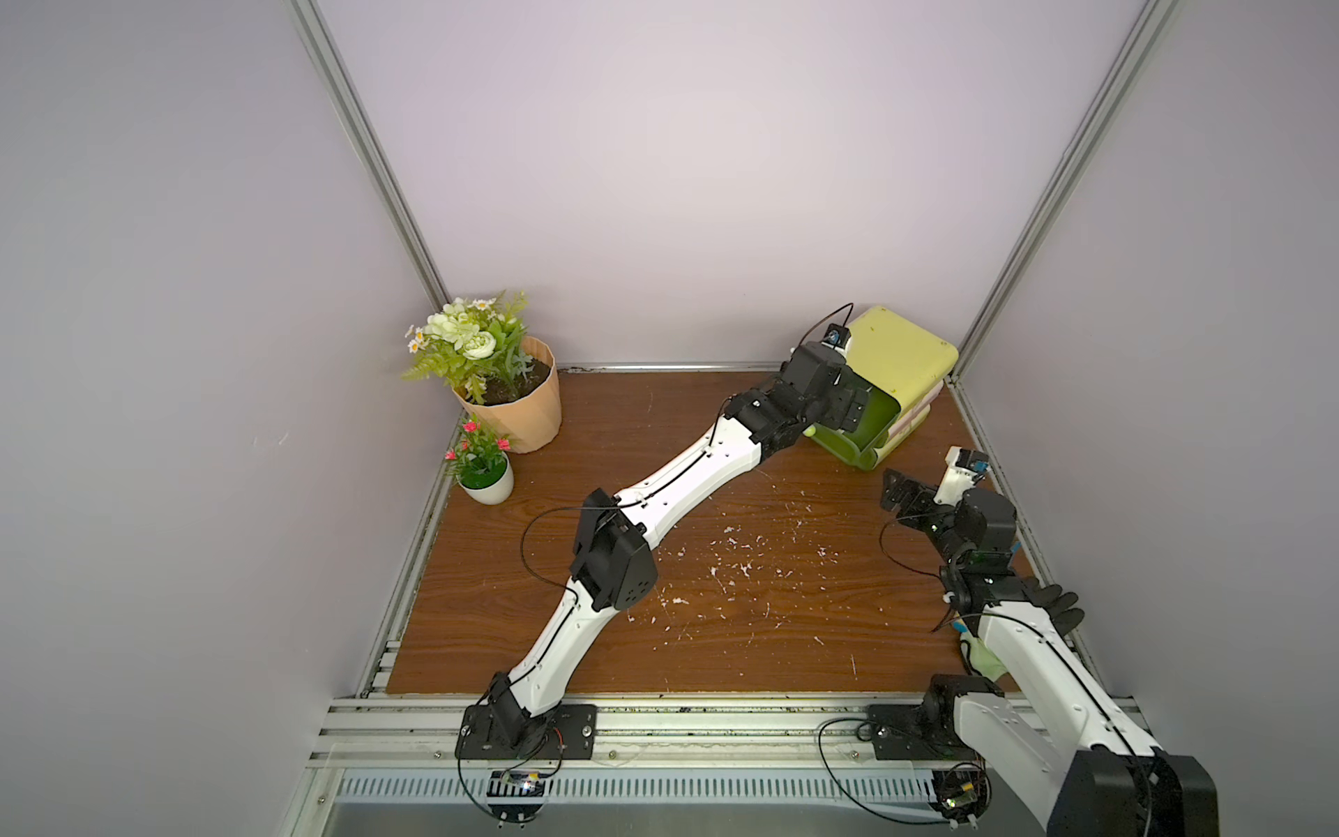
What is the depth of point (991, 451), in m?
1.133
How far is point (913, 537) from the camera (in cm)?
74.2
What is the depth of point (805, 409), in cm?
64.8
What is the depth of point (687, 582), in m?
0.897
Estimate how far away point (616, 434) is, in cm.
111.1
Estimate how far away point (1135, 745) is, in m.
0.418
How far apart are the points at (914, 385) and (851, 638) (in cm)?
45.0
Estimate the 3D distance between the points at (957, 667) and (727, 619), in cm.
37.1
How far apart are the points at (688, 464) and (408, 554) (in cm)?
72.2
